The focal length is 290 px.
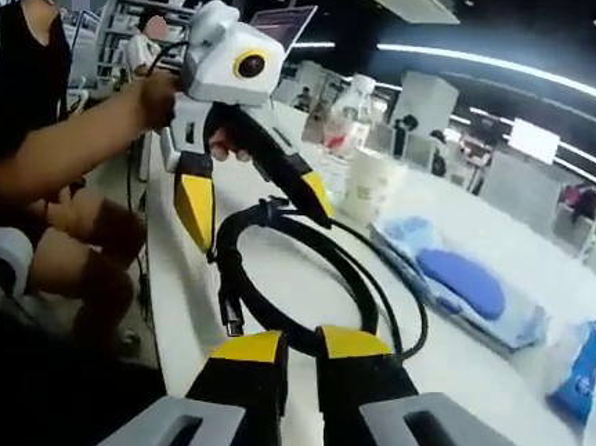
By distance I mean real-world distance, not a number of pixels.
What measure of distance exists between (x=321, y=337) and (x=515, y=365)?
201 mm

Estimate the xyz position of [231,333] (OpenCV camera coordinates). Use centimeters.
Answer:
(-3.2, 5.5, 13.6)

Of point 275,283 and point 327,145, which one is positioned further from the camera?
point 327,145

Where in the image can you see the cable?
[304, 276]

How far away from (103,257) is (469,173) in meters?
3.885

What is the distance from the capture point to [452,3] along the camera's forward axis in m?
2.339

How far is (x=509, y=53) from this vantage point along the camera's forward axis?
275.4 cm

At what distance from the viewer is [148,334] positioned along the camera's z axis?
93.1cm

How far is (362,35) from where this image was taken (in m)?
4.552

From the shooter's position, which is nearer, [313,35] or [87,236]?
[87,236]

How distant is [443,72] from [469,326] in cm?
552.6

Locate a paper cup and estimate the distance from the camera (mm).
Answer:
[369, 187], 339 mm

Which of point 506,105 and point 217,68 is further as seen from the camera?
point 506,105

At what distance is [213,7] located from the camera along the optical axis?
18.6 centimetres

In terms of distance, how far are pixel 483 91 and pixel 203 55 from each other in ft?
18.490

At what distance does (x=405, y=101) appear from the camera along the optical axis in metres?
4.676

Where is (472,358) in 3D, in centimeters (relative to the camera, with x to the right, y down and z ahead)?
(13.0, 10.5, 17.5)

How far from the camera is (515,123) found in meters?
2.575

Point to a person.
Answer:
[35,124]

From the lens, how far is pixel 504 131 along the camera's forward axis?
286.0cm
